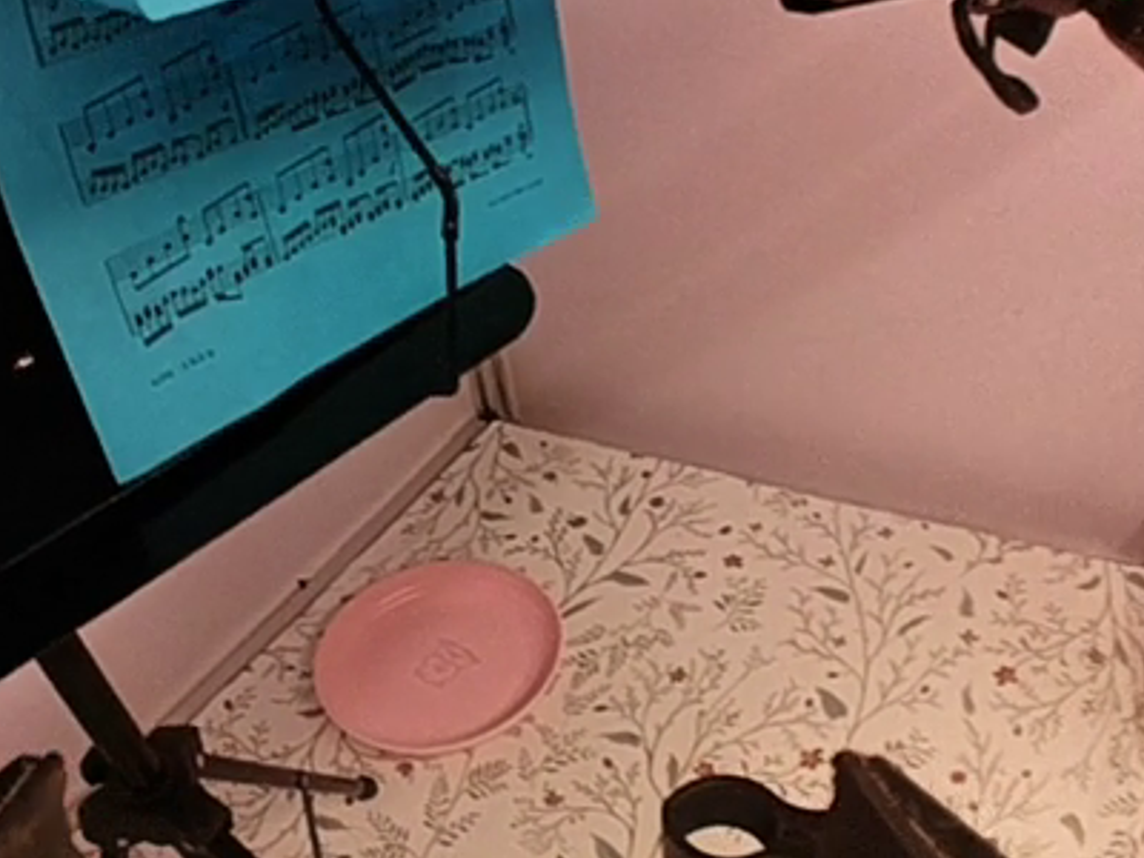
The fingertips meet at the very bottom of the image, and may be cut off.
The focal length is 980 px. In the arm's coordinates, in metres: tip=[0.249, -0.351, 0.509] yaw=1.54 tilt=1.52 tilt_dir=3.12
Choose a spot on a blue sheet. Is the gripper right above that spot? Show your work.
Blue sheet: at (227, 221)
Going straight down, the gripper lands: below the image
Gap right in the image: about -0.064 m
Gap up in the image: about 0.201 m
Image right, in the arm's axes = (cos(yaw), sin(yaw)) = (cos(1.54), sin(1.54)) = (0.031, 1.000)
Image up, in the arm's axes = (-sin(yaw), cos(yaw)) = (-1.000, 0.031)
Move = gap right * image right + gap up * image up = -0.064 * (0.031, 1.000) + 0.201 * (-1.000, 0.031) = (-0.203, -0.058) m
New position = tip + move = (0.249, -0.351) + (-0.203, -0.058) = (0.046, -0.409) m
Distance to move = sqrt((-0.203)^2 + (-0.058)^2) = 0.211 m
Lined up (within 0.02 m)? 0.211 >= 0.02, so no
